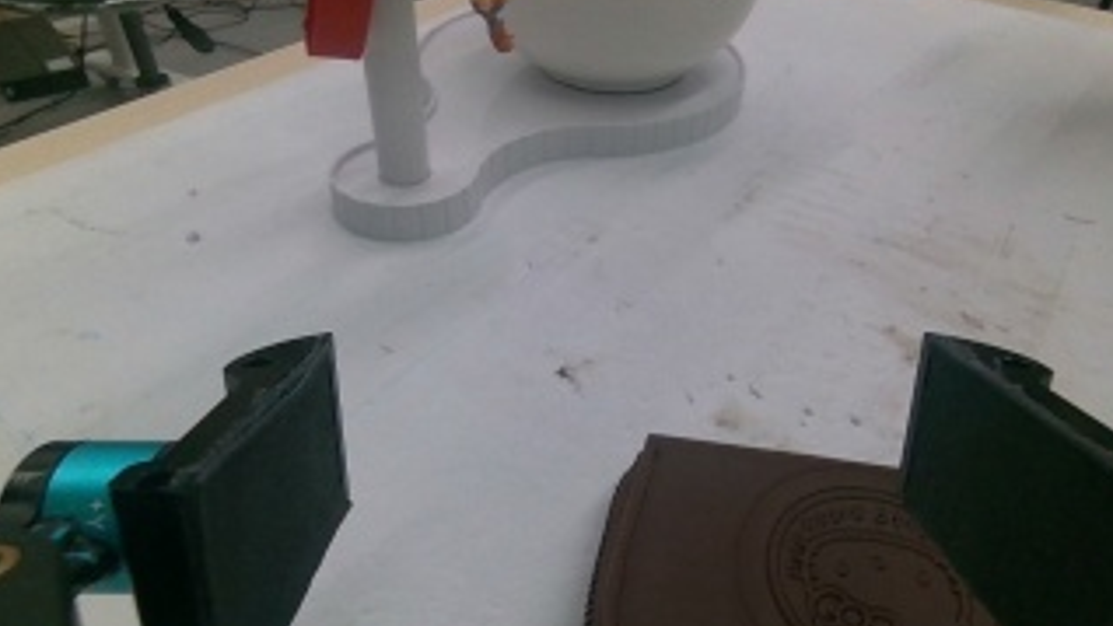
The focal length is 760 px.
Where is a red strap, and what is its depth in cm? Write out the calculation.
Location: (341, 40)
Edge pixels: (310, 1), (369, 6)
Apparent size = sqrt((369 - 310)^2 + (6 - 1)^2) = 59 px
Actual size ≈ 1.8 cm
Depth = focal length * actual size / apparent size = 760 * 1.8 / 59 = 23.2 cm
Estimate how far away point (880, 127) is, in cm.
37.9
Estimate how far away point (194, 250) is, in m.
0.281
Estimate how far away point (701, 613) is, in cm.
15.0
